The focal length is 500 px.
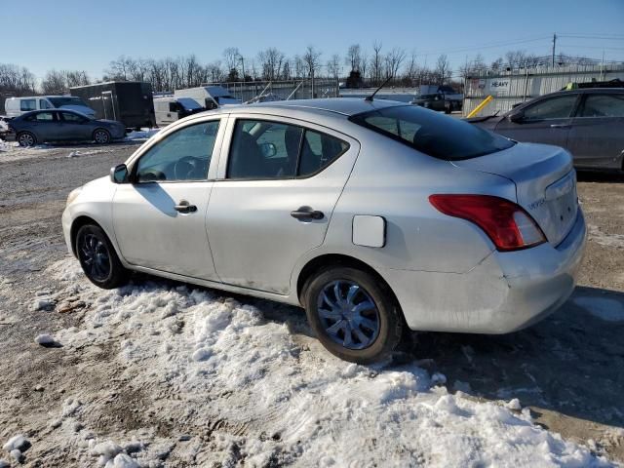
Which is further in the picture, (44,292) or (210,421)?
(44,292)

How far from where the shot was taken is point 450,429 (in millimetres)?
2547

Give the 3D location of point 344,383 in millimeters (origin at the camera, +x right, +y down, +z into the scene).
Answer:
(196, 900, 3008)

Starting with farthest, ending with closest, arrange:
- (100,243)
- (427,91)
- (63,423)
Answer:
(427,91) → (100,243) → (63,423)

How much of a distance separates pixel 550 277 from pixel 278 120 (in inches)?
78.7

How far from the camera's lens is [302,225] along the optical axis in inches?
123

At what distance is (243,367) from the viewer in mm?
3236

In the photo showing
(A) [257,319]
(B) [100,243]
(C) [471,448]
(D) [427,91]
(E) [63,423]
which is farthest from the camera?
(D) [427,91]

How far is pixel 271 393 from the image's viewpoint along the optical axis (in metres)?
2.97

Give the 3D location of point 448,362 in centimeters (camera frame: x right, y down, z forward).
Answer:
(87, 82, 321)

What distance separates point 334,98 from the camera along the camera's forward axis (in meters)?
3.94

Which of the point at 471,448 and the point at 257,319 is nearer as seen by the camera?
the point at 471,448

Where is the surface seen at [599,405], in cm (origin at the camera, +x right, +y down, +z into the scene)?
(157, 93, 273)

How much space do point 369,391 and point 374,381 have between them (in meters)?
0.11

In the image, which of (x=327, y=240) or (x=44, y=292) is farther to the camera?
(x=44, y=292)

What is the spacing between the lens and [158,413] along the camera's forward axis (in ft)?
9.49

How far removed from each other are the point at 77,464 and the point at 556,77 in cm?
2531

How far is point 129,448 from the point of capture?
103 inches

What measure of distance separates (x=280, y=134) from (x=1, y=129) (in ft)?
83.8

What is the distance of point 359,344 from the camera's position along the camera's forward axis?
10.4 feet

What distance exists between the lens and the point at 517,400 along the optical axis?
274 centimetres

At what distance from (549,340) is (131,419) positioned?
2.74 meters

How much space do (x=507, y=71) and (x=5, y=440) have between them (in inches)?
997
